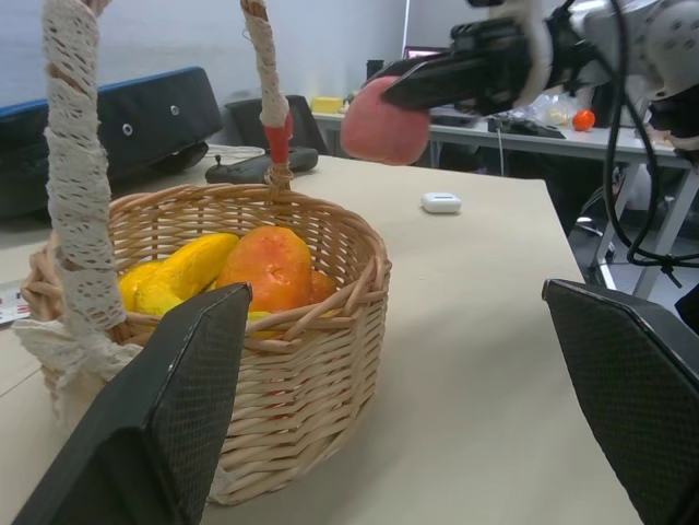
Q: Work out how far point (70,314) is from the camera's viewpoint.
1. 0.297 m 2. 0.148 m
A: 2.
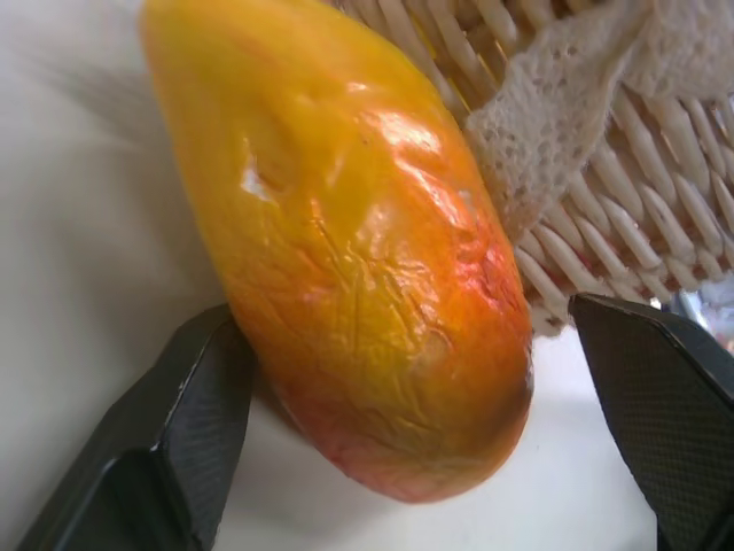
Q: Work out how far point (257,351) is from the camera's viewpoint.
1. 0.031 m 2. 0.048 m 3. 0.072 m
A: 3.
